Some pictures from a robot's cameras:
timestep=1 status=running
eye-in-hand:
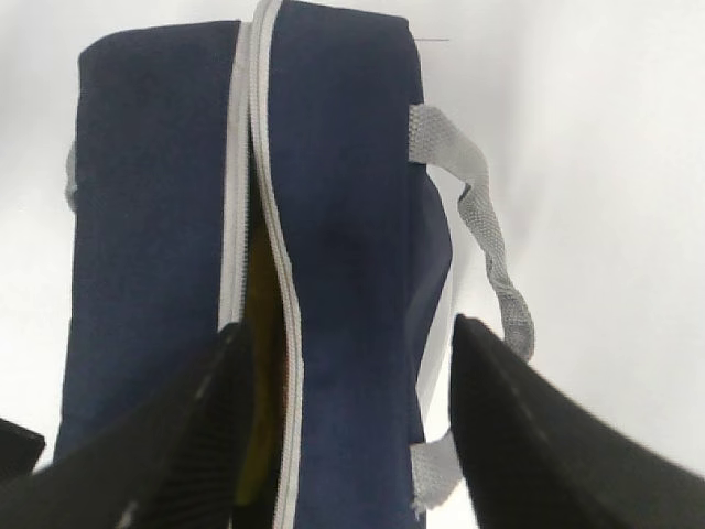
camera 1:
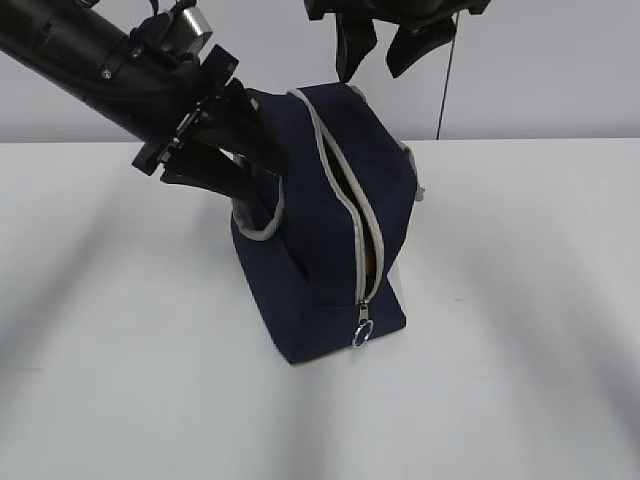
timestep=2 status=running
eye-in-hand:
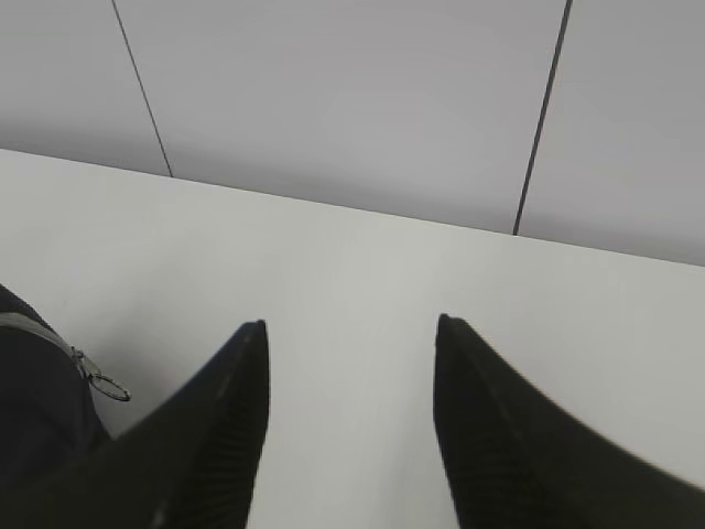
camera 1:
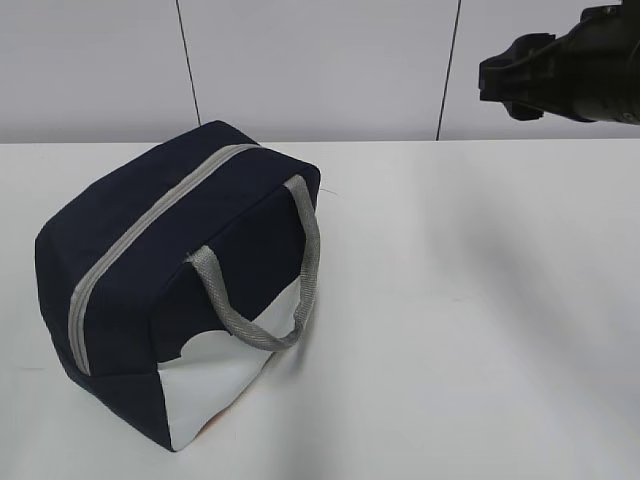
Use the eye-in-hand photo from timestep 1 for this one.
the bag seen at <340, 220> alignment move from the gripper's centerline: 0.2 centimetres to the left, then 1.6 centimetres up
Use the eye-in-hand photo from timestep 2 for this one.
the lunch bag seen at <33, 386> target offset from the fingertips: 14.5 centimetres to the left, then 9.1 centimetres down, then 10.6 centimetres forward
